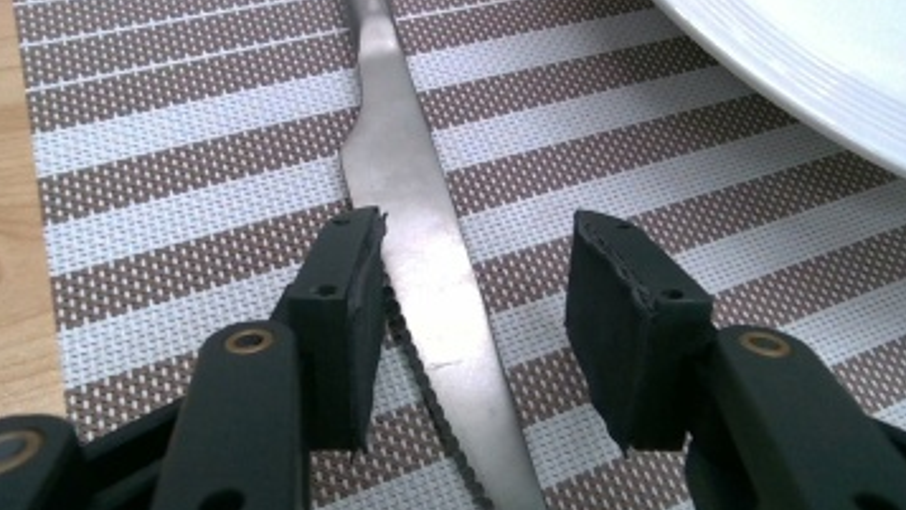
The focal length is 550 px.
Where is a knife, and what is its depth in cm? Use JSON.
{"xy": [394, 178], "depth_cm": 12.1}
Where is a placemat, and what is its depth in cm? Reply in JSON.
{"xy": [194, 92], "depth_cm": 12.5}
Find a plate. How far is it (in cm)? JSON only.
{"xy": [846, 36], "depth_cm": 14.7}
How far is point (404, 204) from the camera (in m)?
0.119
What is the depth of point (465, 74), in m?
0.135
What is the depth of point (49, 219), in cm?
11.0
